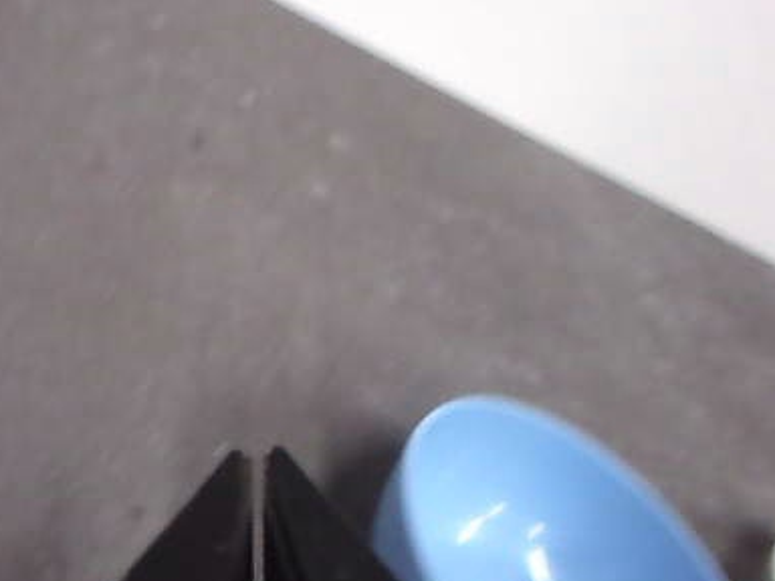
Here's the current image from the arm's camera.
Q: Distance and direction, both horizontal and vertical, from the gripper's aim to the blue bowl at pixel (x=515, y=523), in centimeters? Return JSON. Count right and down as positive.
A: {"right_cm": 9.5, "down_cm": 14.3}
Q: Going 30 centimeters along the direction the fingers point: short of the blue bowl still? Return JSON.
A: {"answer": false}
